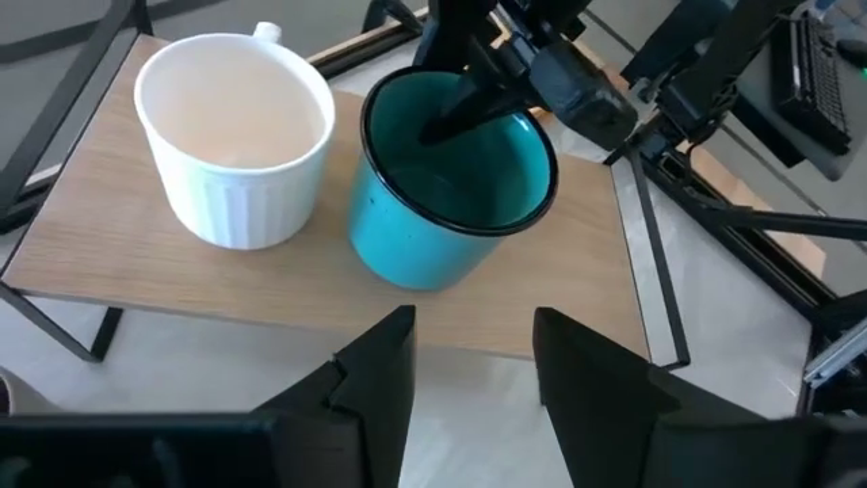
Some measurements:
**Would the gripper's fingertips need to travel more than 0.1 m in a straight line to reach the white mug @ (241,136)? Return a boolean.**
true

**When the white mug @ (241,136) is moved to the teal mug @ (454,183), does it go right or left in the photo?**
right

